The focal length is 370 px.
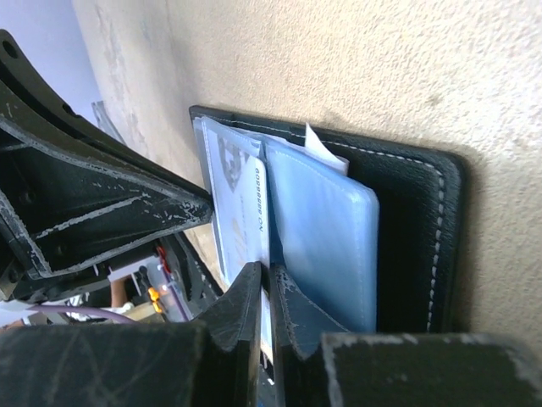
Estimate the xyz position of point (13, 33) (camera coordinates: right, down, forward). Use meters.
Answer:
(-0.352, -0.231, 0.499)

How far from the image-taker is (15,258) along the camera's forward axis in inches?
6.51

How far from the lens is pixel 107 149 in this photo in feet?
0.56

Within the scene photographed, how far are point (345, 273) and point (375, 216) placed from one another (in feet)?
0.07

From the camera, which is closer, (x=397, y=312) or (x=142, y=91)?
(x=397, y=312)

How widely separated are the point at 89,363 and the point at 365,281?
0.250 ft

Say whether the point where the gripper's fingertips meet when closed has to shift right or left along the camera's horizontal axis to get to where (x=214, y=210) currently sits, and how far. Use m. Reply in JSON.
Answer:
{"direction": "left", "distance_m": 0.027}

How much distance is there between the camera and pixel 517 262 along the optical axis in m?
0.07

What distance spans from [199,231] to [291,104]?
0.638 feet

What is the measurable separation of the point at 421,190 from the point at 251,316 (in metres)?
0.05

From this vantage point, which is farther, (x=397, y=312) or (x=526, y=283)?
(x=397, y=312)

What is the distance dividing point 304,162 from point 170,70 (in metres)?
0.14

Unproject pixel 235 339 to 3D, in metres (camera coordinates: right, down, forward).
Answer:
(-0.007, 0.026, 0.070)

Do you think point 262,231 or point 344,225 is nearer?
point 344,225

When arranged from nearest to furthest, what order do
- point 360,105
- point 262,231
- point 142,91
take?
1. point 360,105
2. point 262,231
3. point 142,91

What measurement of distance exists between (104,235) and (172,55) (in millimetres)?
101

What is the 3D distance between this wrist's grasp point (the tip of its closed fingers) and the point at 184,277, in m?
0.24

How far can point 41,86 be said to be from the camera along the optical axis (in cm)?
16.4

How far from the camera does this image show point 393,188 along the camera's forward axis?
0.09m

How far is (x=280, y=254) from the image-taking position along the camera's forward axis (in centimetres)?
14.1

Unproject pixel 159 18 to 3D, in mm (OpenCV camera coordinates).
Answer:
(-59, -98, 195)

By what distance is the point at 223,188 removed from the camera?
0.17m

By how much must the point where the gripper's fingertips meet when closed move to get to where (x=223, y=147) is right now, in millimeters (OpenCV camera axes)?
(-18, -52, 9)

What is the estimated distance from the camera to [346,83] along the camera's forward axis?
9.0 cm

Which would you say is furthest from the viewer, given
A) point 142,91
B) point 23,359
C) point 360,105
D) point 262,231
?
point 142,91

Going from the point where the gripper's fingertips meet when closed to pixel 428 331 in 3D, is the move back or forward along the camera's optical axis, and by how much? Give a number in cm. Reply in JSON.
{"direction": "back", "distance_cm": 5.6}

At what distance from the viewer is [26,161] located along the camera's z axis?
15.5 centimetres
